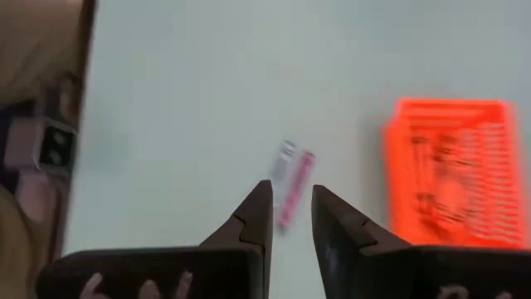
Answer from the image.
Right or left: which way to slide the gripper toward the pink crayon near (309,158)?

right

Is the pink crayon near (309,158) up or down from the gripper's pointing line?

down

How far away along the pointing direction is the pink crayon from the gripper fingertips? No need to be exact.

approximately 17 cm

